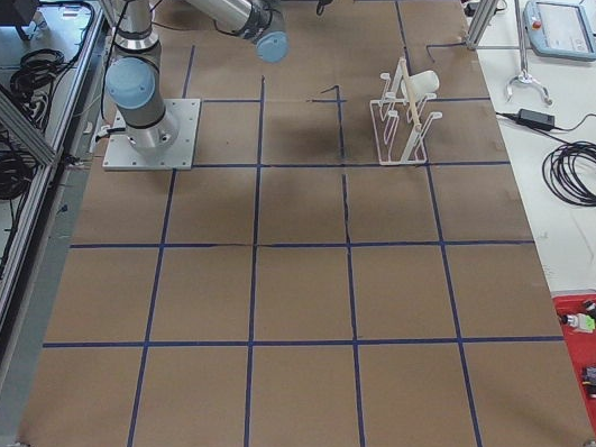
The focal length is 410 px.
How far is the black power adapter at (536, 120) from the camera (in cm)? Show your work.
Endpoints: (517, 115), (554, 124)
Physical size ≈ 11.6 cm
Apparent size = √((554 − 517)² + (124 − 115)²) = 38 px
Distance = focal length × physical size / apparent size = 410 × 11.6 / 38 = 125.2 cm
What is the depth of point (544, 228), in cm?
115.8
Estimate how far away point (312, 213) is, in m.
1.106
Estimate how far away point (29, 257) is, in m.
1.863
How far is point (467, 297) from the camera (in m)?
0.989
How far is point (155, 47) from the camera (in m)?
1.106
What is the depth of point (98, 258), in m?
1.046
